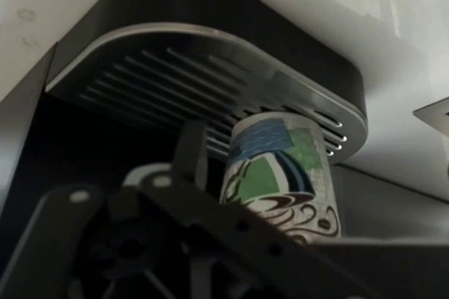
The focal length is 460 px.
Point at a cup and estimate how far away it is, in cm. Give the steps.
Pixel: (280, 176)
Opposite edges: (221, 189), (330, 169)
Size in the image = √((330 - 221)² + (189 - 169)²) = 111 px
Physical size ≈ 6.4 cm
Depth = focal length · physical size / size in the image = 460 · 6.4 / 111 = 26.5 cm
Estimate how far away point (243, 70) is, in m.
0.244
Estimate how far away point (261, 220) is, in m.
0.094
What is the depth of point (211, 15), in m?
0.226
